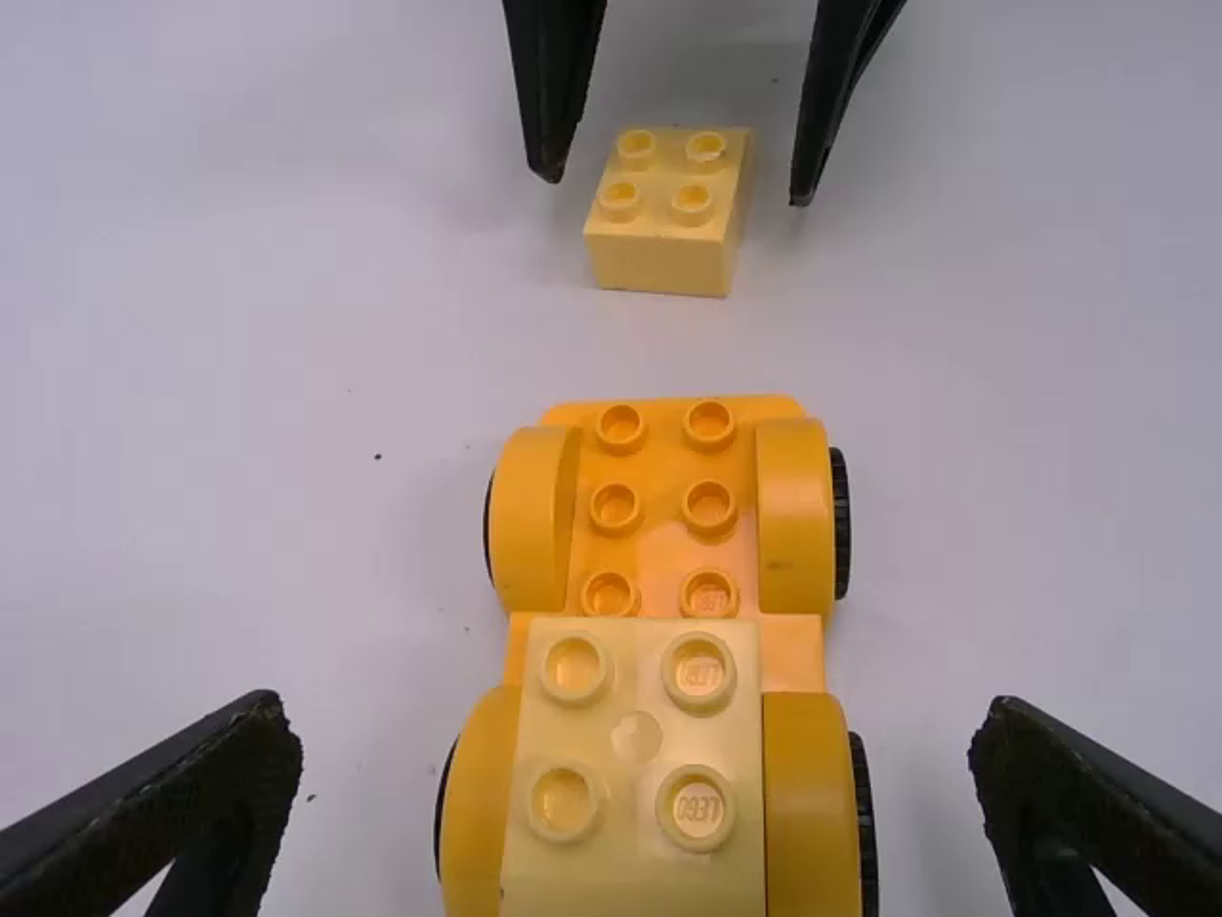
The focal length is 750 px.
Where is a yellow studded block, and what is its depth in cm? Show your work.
Location: (669, 214)
Opposite edges: (661, 291), (671, 129)
Size in pixels = sqrt((671 - 661)^2 + (291 - 129)^2) = 162 px
True size: about 3.8 cm
Depth = focal length * true size / size in pixels = 750 * 3.8 / 162 = 17.6 cm
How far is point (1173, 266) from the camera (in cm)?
16.2
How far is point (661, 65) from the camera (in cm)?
22.2
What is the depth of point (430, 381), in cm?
17.9
